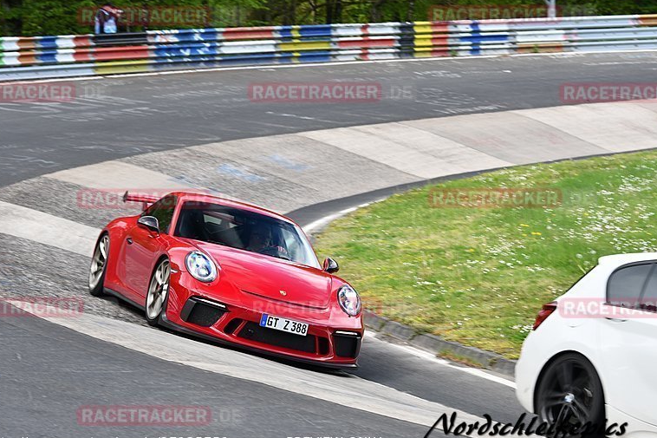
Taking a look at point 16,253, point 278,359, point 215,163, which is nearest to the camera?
point 278,359

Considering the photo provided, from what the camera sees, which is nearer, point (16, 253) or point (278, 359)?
point (278, 359)

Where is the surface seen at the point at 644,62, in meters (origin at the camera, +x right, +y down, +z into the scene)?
(9.76, -4.82, 61.57)

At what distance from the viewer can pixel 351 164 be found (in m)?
39.5

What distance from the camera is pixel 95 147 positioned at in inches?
1453

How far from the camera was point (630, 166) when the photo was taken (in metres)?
38.7

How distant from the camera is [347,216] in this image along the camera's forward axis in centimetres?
3209

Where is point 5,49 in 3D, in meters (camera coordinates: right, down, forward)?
(-7.84, -4.12, 48.43)

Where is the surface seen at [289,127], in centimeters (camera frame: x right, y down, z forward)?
(-84, -199, 4322)

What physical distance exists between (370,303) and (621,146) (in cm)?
2396

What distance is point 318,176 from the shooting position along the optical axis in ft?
124

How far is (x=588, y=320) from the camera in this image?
1332cm

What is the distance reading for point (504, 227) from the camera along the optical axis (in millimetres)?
29587

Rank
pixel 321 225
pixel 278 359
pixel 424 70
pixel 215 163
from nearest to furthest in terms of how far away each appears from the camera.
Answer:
1. pixel 278 359
2. pixel 321 225
3. pixel 215 163
4. pixel 424 70

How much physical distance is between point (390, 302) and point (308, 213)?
10649 millimetres

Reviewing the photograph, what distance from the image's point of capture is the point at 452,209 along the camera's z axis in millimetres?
32589

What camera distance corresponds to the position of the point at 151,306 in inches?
701

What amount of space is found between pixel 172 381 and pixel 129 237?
23.9ft

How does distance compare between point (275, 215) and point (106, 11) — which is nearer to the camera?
point (275, 215)

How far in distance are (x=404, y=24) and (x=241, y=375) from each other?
47.4 metres

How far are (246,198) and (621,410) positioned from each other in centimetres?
2185

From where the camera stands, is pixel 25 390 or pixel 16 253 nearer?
pixel 25 390

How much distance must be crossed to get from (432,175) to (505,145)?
5.42m
